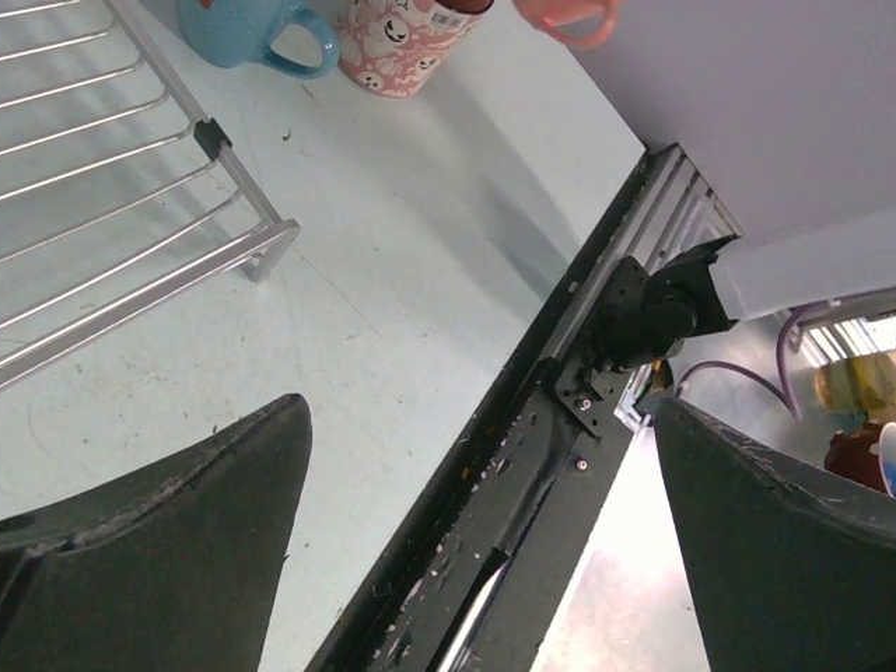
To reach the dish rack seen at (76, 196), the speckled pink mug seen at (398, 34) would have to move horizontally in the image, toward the left.
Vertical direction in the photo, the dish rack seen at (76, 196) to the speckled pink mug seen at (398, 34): up.
